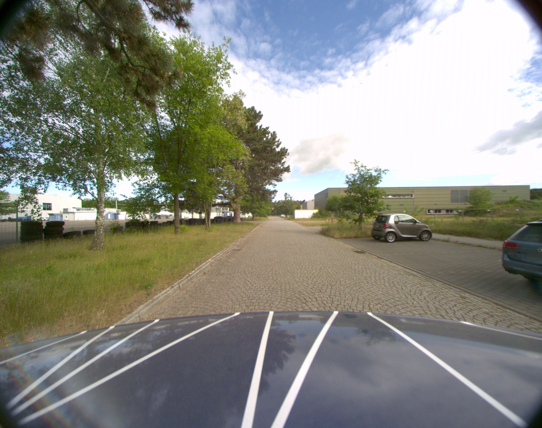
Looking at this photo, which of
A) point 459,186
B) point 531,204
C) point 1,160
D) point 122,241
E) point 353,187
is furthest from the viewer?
point 459,186

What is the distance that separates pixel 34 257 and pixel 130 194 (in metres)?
7.77

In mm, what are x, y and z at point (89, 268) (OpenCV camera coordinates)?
(-4512, 1374, 4762)

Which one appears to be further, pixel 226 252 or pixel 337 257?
pixel 226 252

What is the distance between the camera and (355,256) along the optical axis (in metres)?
7.93

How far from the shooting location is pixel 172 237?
10.8 metres

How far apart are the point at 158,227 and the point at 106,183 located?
8584mm

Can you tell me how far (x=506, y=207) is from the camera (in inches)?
1827

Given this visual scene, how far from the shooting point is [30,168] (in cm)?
635

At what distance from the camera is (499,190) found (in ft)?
210

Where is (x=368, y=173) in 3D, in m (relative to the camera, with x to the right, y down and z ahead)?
(7.39, -3.11, 14.53)

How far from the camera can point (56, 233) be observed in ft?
30.6

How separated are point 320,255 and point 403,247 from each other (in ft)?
15.8

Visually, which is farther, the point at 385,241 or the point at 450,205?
the point at 450,205

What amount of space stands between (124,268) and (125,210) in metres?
10.4

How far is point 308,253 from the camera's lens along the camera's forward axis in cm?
809

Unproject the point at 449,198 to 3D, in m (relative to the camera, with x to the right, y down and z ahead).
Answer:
(60.65, -5.06, 64.34)

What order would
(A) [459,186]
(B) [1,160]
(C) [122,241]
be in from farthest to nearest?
(A) [459,186], (C) [122,241], (B) [1,160]

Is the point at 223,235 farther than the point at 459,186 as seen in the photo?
No

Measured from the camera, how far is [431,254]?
773 cm

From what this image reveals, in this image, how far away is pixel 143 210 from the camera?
13.7 m

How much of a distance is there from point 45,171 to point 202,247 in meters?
5.79

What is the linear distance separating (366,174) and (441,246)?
6.57 metres
